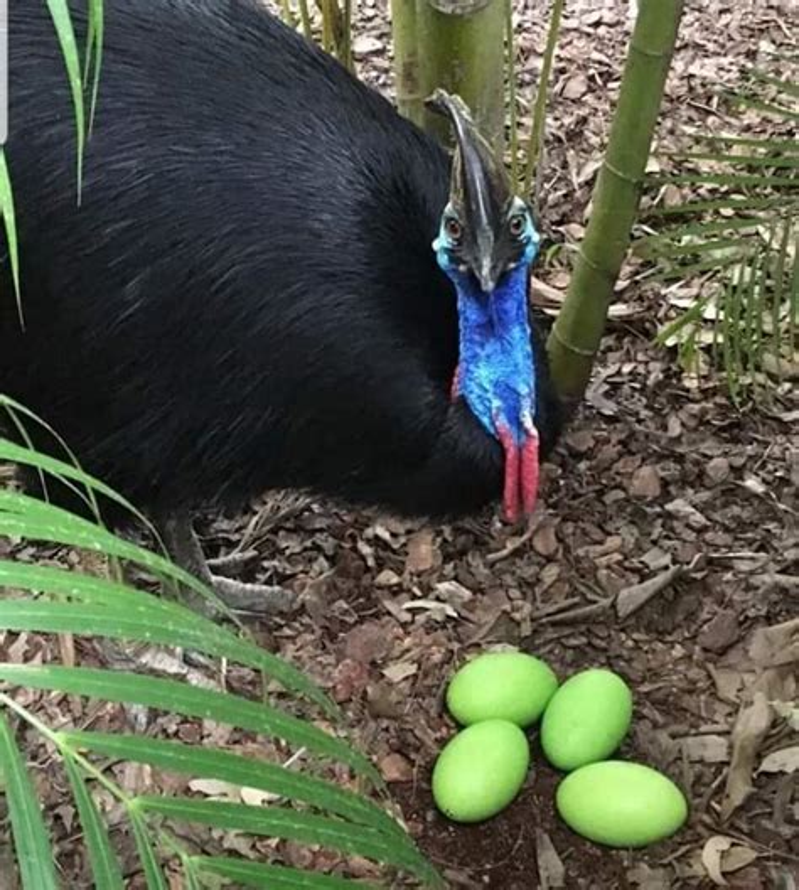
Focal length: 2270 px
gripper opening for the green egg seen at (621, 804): 0.09 m.
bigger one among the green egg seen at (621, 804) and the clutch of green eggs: The clutch of green eggs.
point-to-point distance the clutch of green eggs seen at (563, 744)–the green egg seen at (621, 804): 0.09 m.
